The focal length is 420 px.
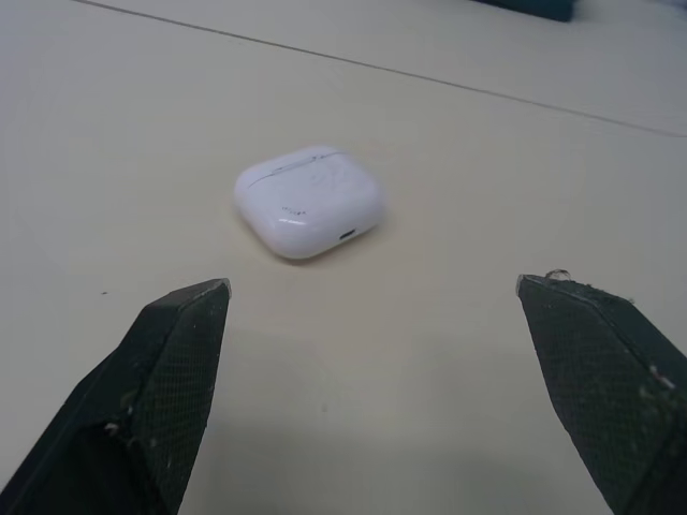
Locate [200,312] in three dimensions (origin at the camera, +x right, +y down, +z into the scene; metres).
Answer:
(-0.028, 0.011, 0.081)

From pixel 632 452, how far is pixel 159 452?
2.79 inches

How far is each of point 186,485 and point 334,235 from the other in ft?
0.320

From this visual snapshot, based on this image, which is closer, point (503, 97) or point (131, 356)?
point (131, 356)

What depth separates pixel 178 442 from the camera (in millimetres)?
69

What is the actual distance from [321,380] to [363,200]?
7.0cm

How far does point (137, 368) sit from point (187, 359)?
0.012 m

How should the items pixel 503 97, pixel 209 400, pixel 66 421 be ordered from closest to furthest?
1. pixel 66 421
2. pixel 209 400
3. pixel 503 97

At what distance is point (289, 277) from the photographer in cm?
15.5

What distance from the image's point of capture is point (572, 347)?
0.078 m

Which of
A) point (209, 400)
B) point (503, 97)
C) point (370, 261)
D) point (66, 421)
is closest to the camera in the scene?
point (66, 421)

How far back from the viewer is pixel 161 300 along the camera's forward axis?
0.080 m

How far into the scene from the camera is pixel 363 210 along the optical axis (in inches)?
6.27

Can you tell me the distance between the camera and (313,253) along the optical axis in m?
0.155

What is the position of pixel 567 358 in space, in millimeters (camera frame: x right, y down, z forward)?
(42, 19, 79)

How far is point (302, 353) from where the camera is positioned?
0.422 feet

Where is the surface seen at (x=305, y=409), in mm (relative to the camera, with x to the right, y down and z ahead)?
(-10, 41, 113)

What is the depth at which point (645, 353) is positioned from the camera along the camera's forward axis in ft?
0.202

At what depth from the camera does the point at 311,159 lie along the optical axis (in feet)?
0.555

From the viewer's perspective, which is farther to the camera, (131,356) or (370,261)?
(370,261)
